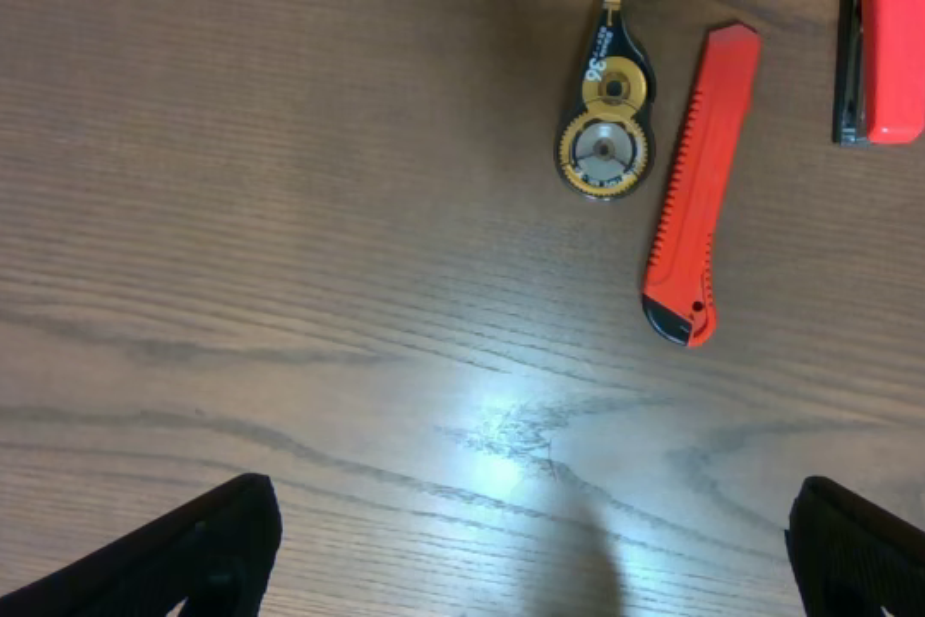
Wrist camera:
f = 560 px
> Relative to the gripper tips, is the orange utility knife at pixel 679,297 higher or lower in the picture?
Higher.
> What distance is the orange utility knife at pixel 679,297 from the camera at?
About 26.3 cm.
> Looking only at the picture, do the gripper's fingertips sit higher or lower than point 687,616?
Higher.
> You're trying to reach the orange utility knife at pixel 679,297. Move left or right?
Right.
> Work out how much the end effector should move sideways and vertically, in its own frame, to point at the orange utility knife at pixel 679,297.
7.2 cm to the right and 3.8 cm down.
